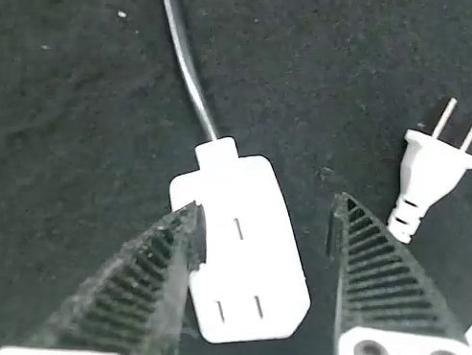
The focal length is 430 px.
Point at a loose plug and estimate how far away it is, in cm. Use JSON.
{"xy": [433, 168], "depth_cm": 15.1}
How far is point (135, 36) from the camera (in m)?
0.128
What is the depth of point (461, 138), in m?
0.164
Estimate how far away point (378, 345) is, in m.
0.077
